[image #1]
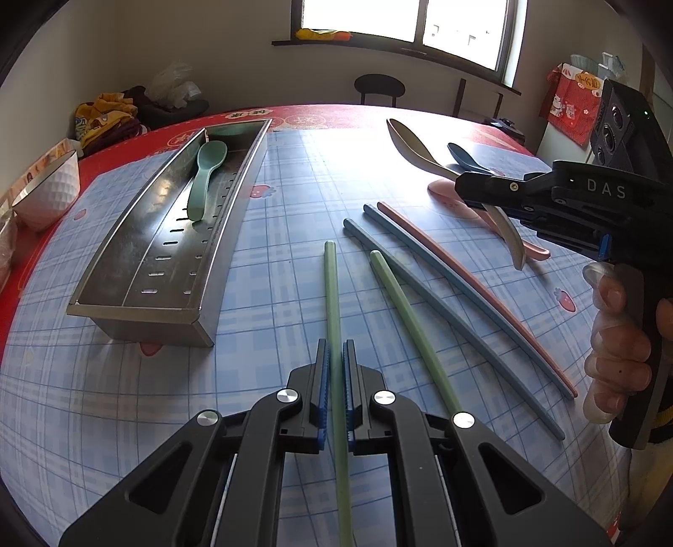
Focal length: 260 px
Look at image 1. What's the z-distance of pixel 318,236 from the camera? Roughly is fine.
0.19 m
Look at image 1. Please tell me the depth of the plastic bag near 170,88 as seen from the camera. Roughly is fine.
0.64 m
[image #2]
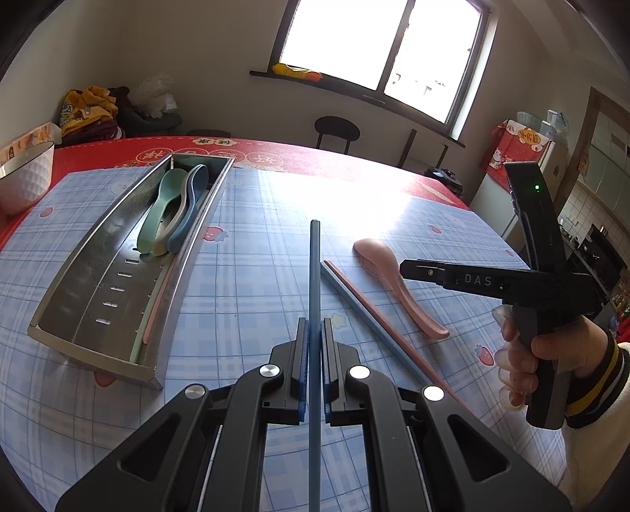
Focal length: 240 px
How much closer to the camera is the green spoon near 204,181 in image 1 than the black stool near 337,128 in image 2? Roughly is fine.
0.93 m
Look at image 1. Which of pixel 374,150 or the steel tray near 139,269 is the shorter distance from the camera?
the steel tray near 139,269
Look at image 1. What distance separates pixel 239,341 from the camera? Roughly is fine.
0.13 m
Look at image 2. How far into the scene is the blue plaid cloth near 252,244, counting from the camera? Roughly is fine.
0.23 m
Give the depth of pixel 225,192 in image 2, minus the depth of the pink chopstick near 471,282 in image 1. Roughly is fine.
0.13 m
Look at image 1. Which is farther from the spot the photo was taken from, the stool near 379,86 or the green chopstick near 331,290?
the stool
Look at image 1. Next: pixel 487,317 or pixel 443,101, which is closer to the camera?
pixel 487,317
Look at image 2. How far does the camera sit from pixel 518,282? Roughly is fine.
0.11 m
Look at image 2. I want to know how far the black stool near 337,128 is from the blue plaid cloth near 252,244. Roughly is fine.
1.15 m
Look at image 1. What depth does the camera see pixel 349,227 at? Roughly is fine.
0.19 m
